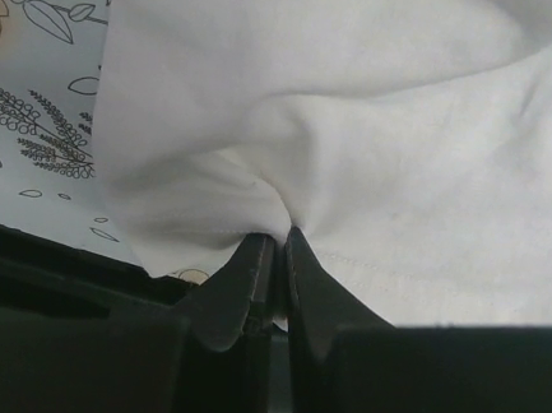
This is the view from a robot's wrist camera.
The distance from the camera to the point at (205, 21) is 10.8 centimetres.
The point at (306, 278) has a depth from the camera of 10.1 centimetres.
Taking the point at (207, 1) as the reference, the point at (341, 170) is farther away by 3.0 centimetres.
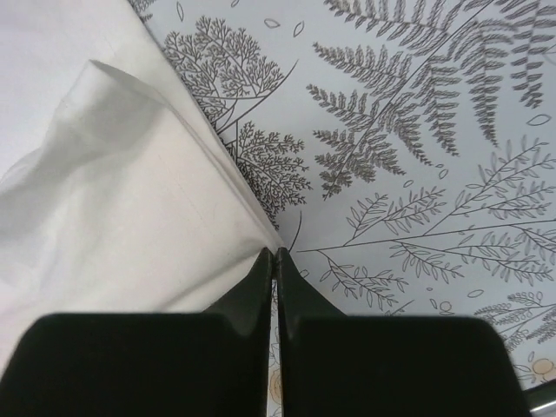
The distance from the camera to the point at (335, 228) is 17.5 centimetres.
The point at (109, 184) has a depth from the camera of 17.6 centimetres.
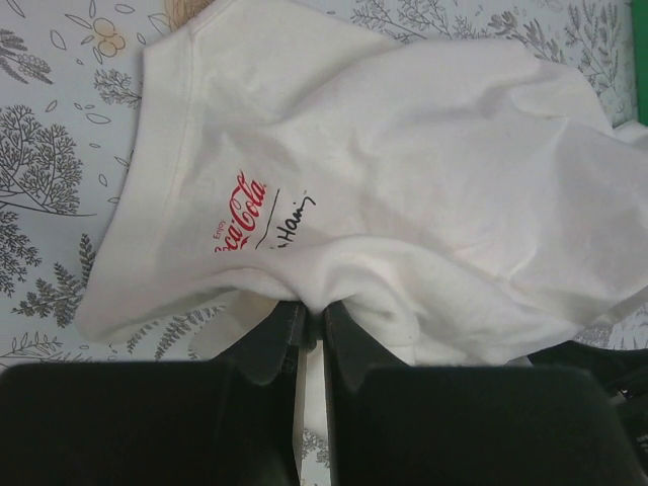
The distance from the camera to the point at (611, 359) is 34.2 centimetres.
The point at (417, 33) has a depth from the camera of 28.2 centimetres.
